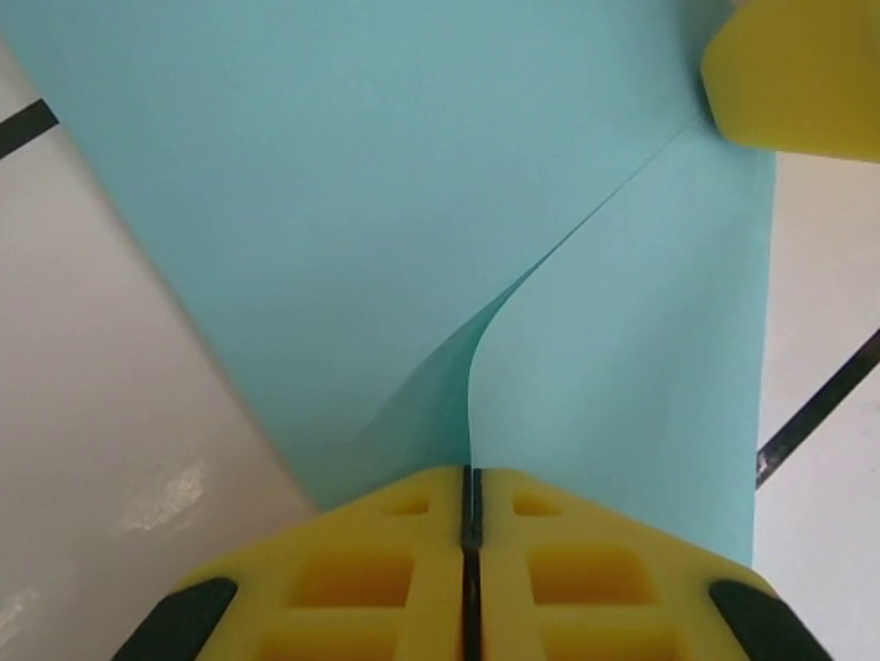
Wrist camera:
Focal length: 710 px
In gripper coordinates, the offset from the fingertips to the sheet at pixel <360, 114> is 0.6in left, 1.7in up and 1.1in forward.
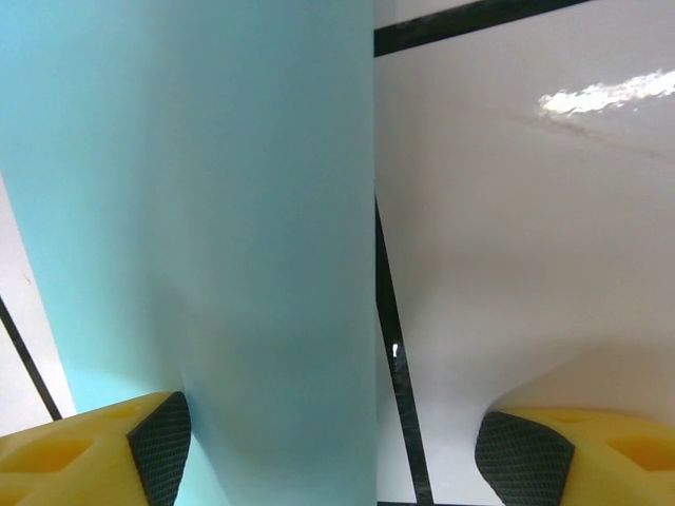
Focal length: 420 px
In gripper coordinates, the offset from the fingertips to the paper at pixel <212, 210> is 1.0in left, 1.8in up and 0.1in forward.
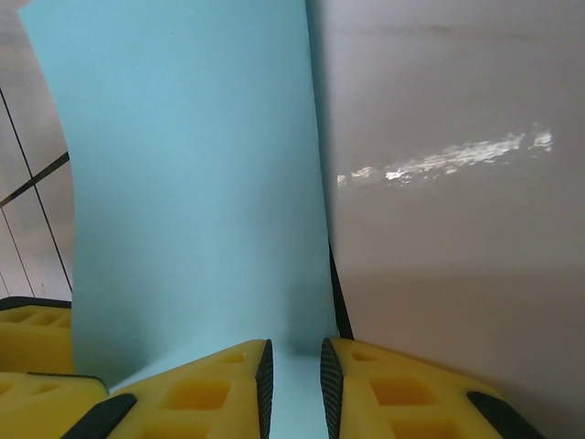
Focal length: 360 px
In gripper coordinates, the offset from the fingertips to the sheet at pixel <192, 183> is 1.3in left, 1.3in up and 1.5in forward.
